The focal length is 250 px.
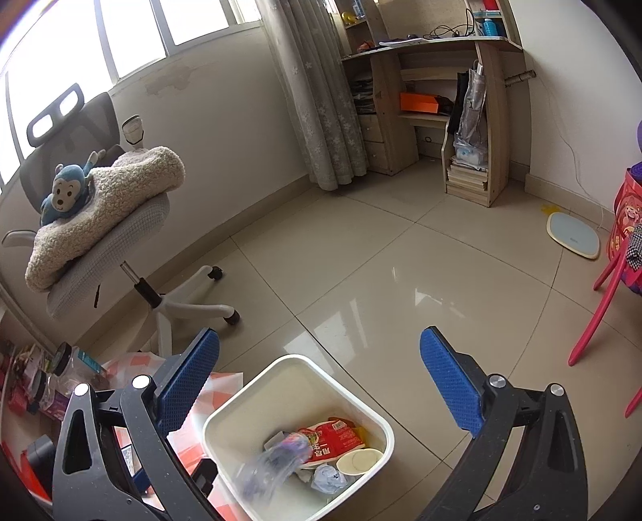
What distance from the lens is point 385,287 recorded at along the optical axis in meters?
0.75

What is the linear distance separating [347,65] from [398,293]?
1.22m

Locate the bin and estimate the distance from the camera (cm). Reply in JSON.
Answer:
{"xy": [377, 420], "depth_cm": 24.8}

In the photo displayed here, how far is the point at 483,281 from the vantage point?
25.24 inches

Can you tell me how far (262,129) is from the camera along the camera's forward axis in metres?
1.16

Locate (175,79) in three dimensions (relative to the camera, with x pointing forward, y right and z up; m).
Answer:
(0.790, -0.702, 0.879)

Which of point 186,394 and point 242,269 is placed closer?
point 186,394

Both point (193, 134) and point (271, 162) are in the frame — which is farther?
point (271, 162)

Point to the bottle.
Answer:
(273,465)

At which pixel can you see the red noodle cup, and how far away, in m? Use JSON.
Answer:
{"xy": [332, 439], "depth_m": 0.373}

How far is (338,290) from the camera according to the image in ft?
2.62

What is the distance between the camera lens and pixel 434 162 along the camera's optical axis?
1.31m

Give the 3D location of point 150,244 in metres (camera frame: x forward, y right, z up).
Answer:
(1.076, -0.895, 0.092)

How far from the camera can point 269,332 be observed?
749 mm

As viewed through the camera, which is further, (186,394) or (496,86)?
(496,86)

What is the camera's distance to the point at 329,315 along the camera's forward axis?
0.74m

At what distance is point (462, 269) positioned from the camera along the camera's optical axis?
701 mm

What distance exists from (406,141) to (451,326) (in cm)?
111.0

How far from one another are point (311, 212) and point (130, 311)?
1.18m

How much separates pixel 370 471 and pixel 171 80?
1474 millimetres
